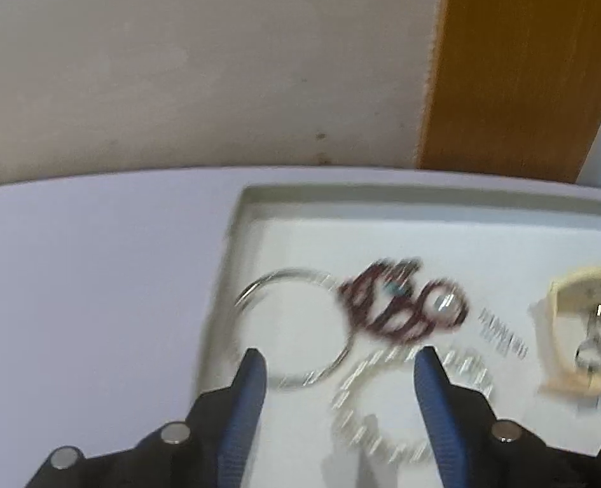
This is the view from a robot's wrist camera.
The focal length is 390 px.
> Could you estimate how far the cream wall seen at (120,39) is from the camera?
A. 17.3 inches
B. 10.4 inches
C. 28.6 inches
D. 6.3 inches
B. 10.4 inches
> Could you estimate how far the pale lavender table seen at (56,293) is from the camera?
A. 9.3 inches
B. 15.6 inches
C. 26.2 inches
A. 9.3 inches
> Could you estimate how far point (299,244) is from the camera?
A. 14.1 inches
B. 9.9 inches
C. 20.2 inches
B. 9.9 inches
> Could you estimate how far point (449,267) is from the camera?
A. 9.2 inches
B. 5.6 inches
A. 9.2 inches
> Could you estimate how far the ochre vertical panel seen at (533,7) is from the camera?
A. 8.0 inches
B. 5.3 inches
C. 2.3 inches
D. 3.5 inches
A. 8.0 inches
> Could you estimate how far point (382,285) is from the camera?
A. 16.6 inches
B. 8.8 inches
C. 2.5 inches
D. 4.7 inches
B. 8.8 inches
